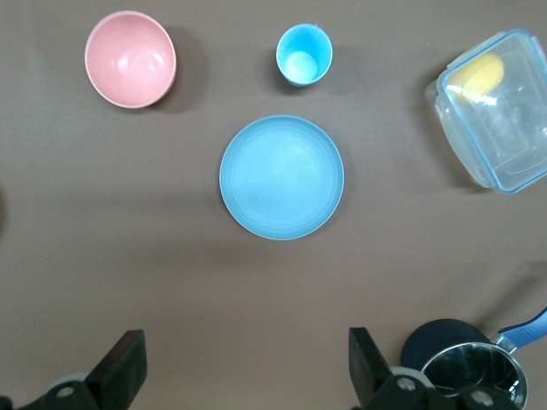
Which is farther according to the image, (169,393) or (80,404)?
(169,393)

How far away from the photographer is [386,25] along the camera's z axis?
1.753 feet

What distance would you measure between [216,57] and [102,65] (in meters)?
0.17

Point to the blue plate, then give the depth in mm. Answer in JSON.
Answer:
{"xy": [281, 177], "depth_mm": 575}

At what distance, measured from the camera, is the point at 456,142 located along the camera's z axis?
0.51 m

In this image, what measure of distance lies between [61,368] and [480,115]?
0.83 m

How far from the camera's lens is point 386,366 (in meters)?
0.12

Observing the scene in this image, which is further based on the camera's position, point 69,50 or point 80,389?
point 69,50

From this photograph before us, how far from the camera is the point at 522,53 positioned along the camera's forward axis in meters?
0.48

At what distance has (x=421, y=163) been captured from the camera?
0.56 m

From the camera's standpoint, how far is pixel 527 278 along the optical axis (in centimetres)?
58.1

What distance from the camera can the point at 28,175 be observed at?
585 millimetres

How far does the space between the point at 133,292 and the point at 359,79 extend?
52.9 centimetres

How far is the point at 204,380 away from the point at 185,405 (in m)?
0.06

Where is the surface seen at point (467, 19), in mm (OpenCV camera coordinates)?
(298, -285, 528)

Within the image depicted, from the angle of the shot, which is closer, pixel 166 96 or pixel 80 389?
pixel 80 389

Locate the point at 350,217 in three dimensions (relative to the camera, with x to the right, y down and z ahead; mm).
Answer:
(129, 20, 579)

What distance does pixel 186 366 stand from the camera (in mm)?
625
